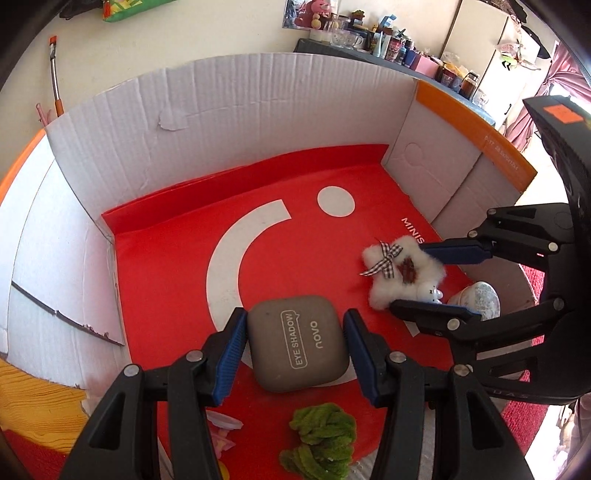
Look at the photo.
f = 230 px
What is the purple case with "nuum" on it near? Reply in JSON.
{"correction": "The case with \"nuum\" on it is grey-brown, not purple", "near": "the blue-tipped gripper jaws"}

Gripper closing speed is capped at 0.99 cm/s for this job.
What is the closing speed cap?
The gripper's closing speed is capped at 0.99 cm/s.

Checking: how far is the cardboard box located at (229, 110) from my camera right now?
~11.2cm

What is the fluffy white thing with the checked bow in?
In the cardboard box.

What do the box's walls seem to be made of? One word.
Cardboard

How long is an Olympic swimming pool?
An Olympic swimming pool is 50 metres long.

